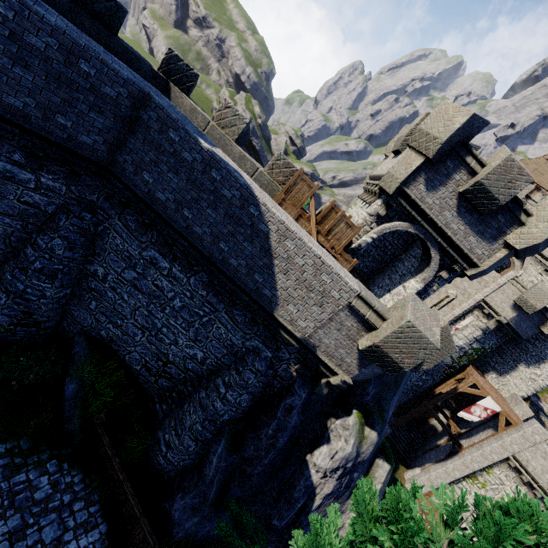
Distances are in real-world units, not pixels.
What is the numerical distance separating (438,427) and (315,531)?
87.3 ft

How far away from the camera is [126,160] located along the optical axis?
827 cm

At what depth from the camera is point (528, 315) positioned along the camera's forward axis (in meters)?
21.0

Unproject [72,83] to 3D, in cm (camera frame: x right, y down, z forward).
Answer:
(-500, -472, 679)

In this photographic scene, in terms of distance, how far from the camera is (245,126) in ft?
37.2

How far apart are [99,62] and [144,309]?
7662 mm

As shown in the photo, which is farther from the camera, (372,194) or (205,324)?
(372,194)

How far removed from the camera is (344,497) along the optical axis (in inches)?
452

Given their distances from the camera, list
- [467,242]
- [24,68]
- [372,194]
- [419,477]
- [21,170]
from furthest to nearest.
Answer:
[419,477], [372,194], [467,242], [21,170], [24,68]

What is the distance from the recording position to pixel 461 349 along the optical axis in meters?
23.3

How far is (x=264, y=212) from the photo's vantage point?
317 inches

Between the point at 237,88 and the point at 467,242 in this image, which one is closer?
the point at 467,242

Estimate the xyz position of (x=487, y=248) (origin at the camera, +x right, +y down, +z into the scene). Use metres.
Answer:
(8.70, -1.03, 11.16)

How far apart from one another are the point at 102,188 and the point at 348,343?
9724 mm

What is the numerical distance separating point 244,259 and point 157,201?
10.6 ft

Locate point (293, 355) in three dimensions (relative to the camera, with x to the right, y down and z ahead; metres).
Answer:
(0.71, 3.02, 10.13)

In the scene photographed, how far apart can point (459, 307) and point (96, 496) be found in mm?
25713

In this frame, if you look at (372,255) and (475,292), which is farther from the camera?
(475,292)

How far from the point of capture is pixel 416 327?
7762 millimetres

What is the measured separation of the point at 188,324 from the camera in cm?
1049

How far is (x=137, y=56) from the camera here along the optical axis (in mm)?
10055

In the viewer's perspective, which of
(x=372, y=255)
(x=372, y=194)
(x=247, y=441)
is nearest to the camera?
(x=247, y=441)

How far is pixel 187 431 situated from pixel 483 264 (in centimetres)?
1364
